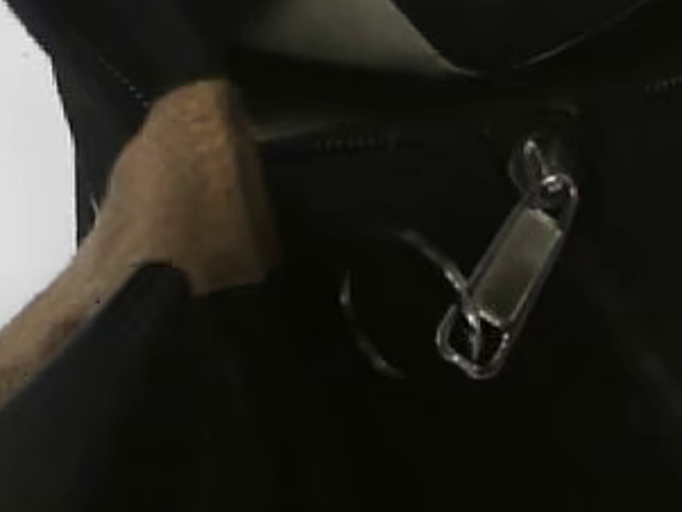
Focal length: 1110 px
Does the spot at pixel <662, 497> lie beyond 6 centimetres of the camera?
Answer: yes
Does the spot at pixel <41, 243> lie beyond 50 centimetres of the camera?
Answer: no
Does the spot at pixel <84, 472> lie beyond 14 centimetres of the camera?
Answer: no
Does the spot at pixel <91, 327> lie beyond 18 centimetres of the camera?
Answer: no
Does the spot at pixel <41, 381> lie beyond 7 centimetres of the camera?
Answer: yes
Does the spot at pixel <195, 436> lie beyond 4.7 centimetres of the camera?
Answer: yes
